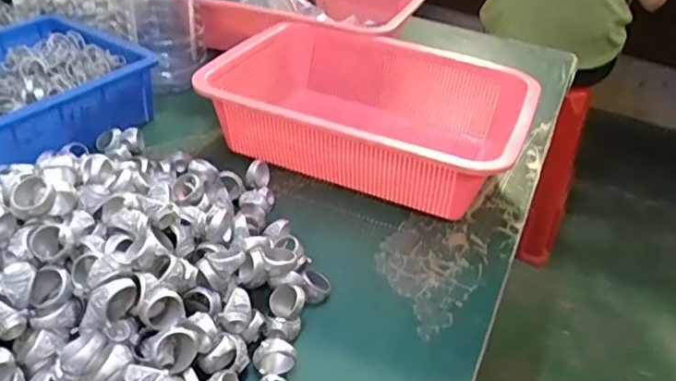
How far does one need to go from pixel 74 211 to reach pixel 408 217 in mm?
279

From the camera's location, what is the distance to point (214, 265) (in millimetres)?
386

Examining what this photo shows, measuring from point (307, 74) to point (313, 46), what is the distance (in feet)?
0.111

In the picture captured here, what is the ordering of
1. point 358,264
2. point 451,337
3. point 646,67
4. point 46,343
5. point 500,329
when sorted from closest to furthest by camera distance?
1. point 46,343
2. point 451,337
3. point 358,264
4. point 500,329
5. point 646,67

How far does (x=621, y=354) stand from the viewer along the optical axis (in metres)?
1.365

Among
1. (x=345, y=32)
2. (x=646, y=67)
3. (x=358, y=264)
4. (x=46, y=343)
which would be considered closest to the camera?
(x=46, y=343)

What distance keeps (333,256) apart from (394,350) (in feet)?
0.323

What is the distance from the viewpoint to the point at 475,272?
0.479 meters

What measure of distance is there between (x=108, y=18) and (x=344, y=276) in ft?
1.446

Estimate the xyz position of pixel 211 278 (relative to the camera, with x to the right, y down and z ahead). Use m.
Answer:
(-0.084, 0.058, 0.387)

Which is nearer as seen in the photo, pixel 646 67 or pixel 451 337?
pixel 451 337

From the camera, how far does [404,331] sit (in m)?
0.425

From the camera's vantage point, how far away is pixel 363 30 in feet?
2.191

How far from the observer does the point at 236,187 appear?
1.693 ft

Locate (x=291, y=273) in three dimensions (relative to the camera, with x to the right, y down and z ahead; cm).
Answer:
(-3.3, 5.9, 41.5)

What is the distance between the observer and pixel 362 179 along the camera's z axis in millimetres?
523

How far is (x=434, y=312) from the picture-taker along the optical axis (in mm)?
440

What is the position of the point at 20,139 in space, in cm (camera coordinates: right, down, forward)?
(-27.3, -4.4, 50.2)

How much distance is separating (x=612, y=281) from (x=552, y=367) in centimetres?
34.1

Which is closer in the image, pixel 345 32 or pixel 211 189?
pixel 211 189

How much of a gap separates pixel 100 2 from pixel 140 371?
50.8 cm

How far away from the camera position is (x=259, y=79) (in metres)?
0.642

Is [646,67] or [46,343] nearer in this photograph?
[46,343]
